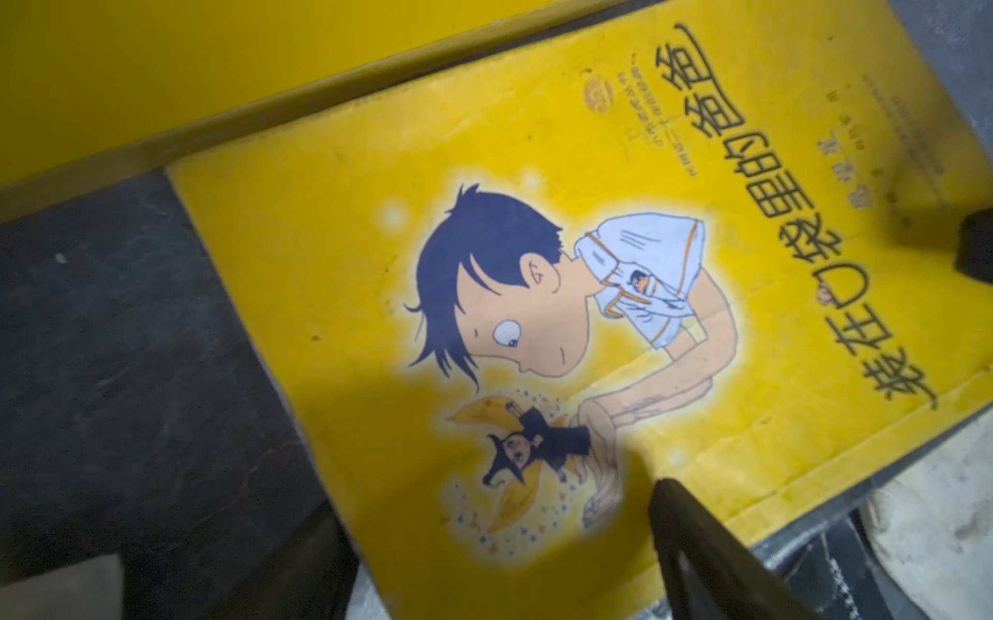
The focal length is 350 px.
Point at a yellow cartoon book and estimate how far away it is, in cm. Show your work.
Pixel: (584, 267)
Opposite edges: (519, 48), (763, 537)
Span in pixels = sqrt((763 - 519)^2 + (537 - 48)^2) = 546 px
Physical span: about 14.2 cm
Depth = focal length * physical span / span in pixels = 350 * 14.2 / 546 = 9.1 cm
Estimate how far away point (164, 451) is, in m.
0.097
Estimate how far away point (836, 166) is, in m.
0.113
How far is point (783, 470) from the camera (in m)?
0.092
